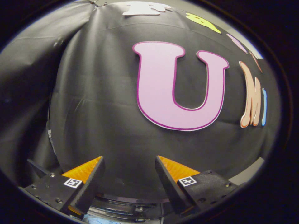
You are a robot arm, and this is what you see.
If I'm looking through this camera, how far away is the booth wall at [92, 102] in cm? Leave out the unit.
24.2

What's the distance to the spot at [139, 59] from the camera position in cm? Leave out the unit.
23.9

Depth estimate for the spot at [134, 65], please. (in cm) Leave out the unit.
24.1

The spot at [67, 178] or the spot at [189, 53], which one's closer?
spot at [67, 178]

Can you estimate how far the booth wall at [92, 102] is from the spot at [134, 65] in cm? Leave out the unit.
16.1

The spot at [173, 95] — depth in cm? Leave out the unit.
24.9

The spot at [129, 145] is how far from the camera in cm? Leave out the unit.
26.3

